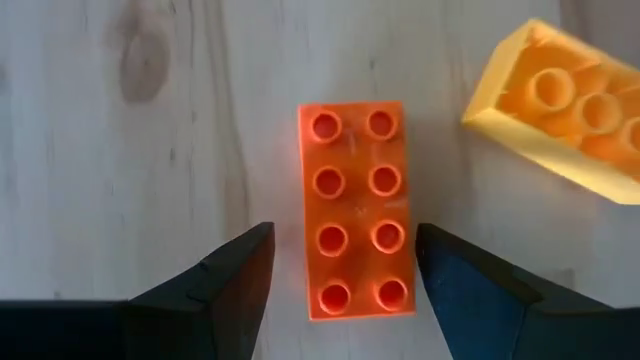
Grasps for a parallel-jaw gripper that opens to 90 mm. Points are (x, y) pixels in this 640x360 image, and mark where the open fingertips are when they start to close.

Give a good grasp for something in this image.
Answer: [[271, 209], [427, 205]]

